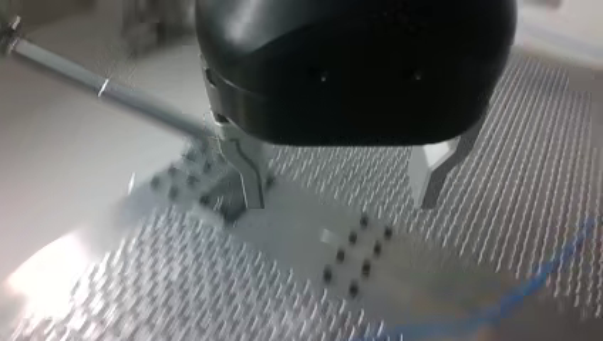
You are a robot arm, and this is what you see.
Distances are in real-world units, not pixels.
need distance the point at x=67, y=290 to the point at x=73, y=161
Answer: About 139.5 centimetres, straight-line.
Depth difference? the point at x=515, y=185 vs. the point at x=67, y=290.
Answer: I'd say 17.3 centimetres.
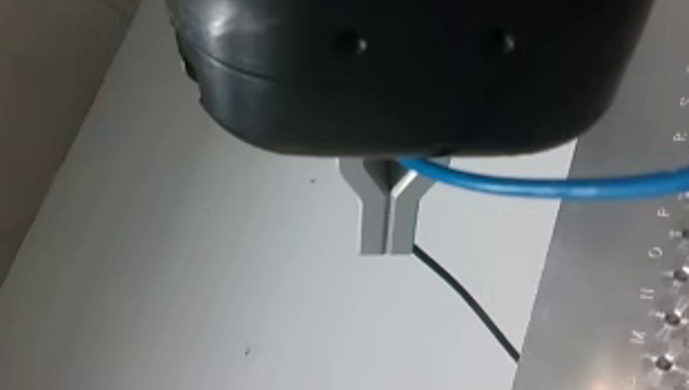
need distance the point at x=150, y=154 to the point at x=444, y=335
Answer: About 120.8 centimetres, straight-line.
Depth difference? the point at x=21, y=317 vs. the point at x=542, y=277.
Answer: I'd say 170.4 centimetres.
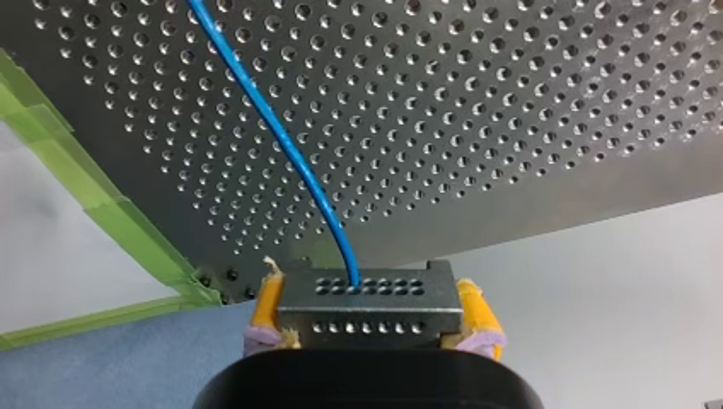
need distance the point at x=652, y=130 to the point at x=643, y=213
Answer: About 12.2 centimetres, straight-line.
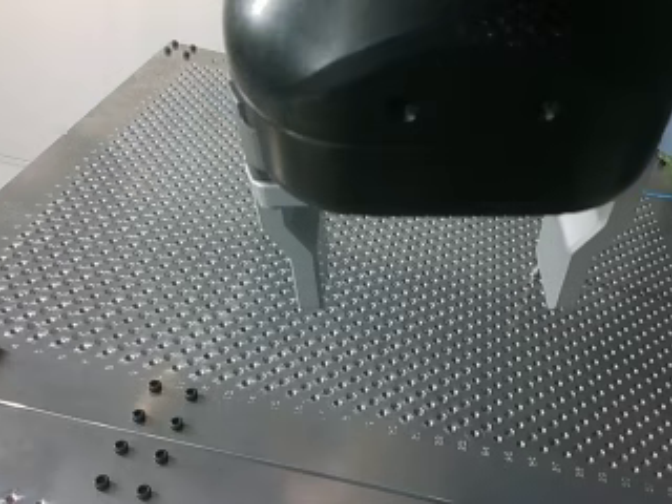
need distance the point at x=618, y=284 to the point at x=412, y=309
Answer: About 26.4 centimetres, straight-line.
